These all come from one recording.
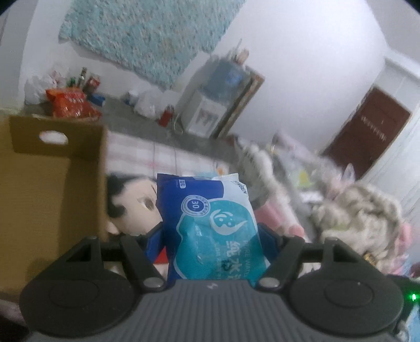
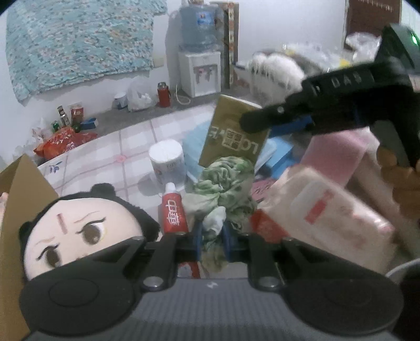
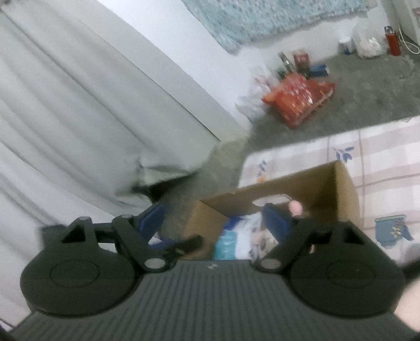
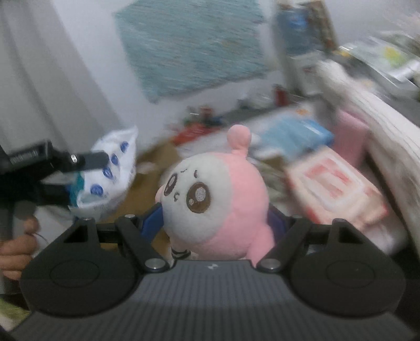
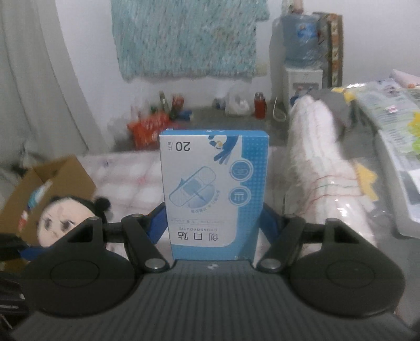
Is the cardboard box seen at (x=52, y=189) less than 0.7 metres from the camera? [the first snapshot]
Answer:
Yes
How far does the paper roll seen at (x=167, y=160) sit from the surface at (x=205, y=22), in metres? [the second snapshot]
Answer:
~1.36 metres
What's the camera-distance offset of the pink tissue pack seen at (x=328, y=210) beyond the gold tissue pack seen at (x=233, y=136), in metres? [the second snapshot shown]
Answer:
~0.03 metres
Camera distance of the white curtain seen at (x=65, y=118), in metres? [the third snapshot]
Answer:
~0.98 metres
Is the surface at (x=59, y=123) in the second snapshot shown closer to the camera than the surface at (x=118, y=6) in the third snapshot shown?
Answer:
No
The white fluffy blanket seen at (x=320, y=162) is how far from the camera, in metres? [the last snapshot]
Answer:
~0.21 metres
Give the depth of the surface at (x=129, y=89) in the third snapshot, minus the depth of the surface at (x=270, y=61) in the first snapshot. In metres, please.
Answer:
-0.49 metres
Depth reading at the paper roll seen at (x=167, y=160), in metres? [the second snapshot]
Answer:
~0.26 metres
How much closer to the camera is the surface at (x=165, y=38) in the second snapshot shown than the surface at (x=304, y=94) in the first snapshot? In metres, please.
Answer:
0.79 metres
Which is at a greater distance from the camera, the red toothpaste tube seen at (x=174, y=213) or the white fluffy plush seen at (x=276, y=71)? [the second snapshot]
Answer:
The white fluffy plush
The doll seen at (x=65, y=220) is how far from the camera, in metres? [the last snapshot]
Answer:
~0.25 metres
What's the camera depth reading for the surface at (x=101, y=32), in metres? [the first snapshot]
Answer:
~1.08 metres
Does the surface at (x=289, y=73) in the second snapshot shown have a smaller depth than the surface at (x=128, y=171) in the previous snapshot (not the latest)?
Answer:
No
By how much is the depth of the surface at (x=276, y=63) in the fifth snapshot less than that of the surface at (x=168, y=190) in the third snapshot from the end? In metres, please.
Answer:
0.38 metres
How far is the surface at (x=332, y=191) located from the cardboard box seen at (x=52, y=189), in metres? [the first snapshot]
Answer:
~0.93 metres
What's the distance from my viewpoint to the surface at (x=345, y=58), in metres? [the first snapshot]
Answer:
~1.73 metres
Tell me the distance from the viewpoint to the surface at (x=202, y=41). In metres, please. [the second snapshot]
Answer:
~1.20 metres
